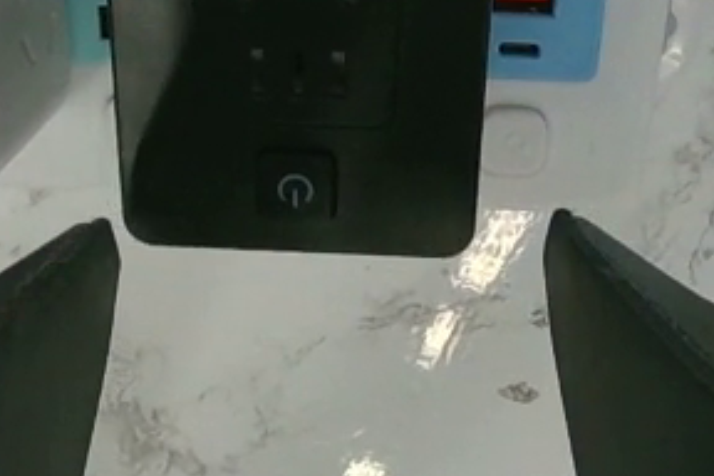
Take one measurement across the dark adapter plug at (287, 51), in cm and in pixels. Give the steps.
Real size ≈ 5.8 cm
Opposite edges: (111, 47), (483, 57)
Apparent size = √((483 − 111)² + (57 − 47)²) = 372 px
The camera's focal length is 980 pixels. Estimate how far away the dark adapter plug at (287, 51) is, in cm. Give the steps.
Depth = focal length × real size / apparent size = 980 × 5.8 / 372 = 15.3 cm
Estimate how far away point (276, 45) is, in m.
0.151
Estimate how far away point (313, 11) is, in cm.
14.8
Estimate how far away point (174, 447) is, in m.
0.291
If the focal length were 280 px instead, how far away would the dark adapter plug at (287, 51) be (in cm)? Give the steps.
Depth = focal length × real size / apparent size = 280 × 5.8 / 372 = 4.4 cm
